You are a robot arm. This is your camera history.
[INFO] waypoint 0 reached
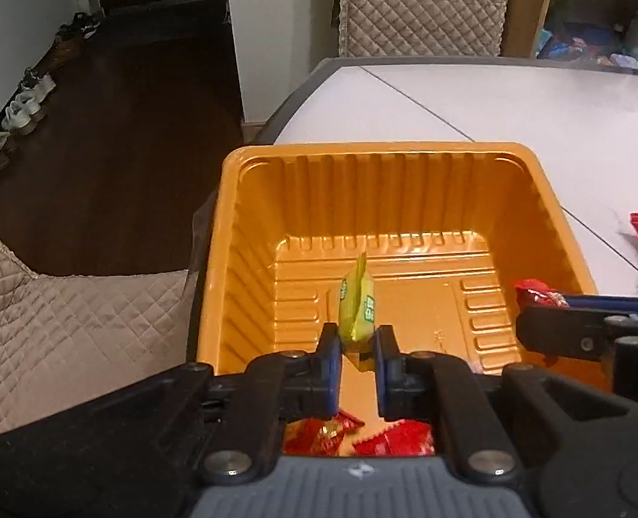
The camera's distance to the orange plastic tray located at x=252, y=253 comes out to 0.282 meters.
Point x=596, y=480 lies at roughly 0.049 meters from the camera.
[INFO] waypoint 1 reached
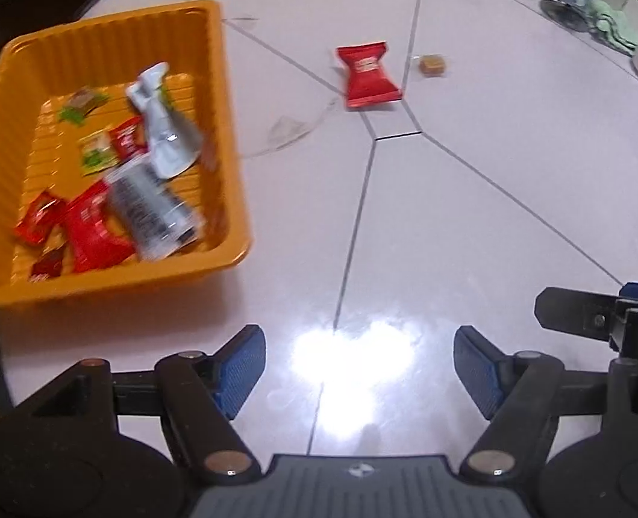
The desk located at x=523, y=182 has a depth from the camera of 0.369 meters.
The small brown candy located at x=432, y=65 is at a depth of 0.418 meters.
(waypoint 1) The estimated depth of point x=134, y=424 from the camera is 0.253 meters.
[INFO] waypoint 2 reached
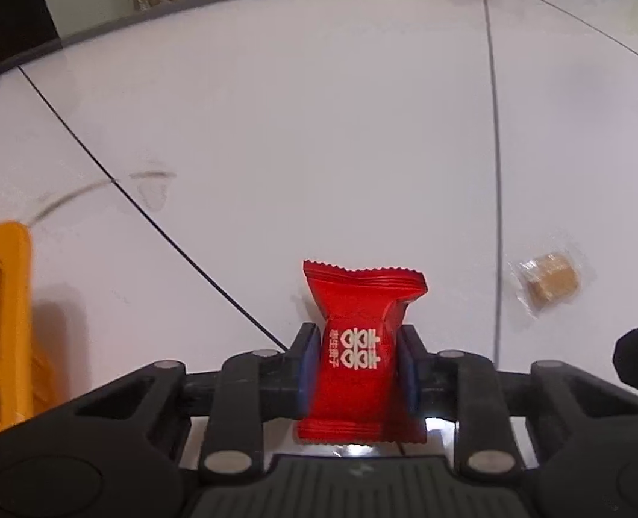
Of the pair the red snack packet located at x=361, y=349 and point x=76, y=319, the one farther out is point x=76, y=319.
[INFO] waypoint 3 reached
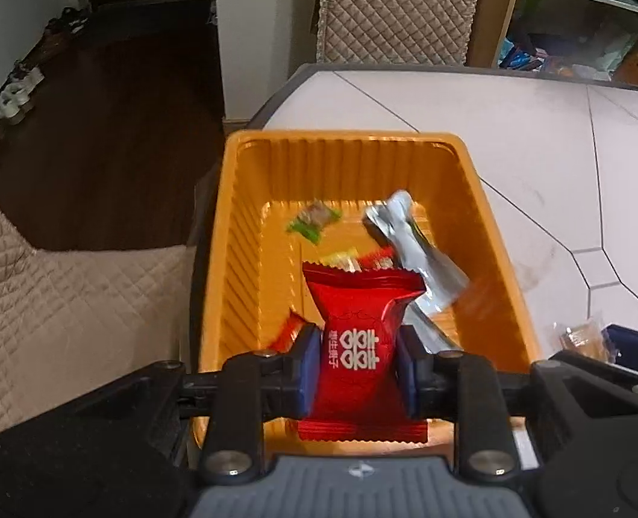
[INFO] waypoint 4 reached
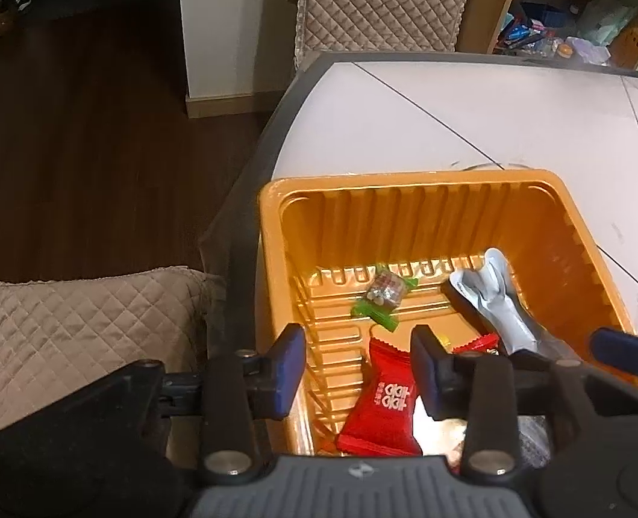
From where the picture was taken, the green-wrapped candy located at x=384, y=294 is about 0.290 meters away.
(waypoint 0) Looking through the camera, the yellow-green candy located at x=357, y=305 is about 0.146 meters away.
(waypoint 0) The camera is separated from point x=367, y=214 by 0.321 meters.
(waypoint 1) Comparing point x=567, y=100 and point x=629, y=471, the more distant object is point x=567, y=100.
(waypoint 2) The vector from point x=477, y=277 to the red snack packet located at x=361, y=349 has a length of 0.090 meters.
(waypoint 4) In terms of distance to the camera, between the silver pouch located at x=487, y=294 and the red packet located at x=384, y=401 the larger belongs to the silver pouch.
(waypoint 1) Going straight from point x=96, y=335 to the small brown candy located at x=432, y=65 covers 0.392 meters.
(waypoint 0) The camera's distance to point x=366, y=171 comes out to 0.300 meters.
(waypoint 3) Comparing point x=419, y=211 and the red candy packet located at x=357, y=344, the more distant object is point x=419, y=211.
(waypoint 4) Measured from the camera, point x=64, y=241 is 1.147 meters away.
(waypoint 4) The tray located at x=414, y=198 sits 0.282 meters from the camera.
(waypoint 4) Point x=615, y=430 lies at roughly 0.060 meters from the camera.
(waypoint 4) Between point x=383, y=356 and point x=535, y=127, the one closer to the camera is point x=383, y=356.
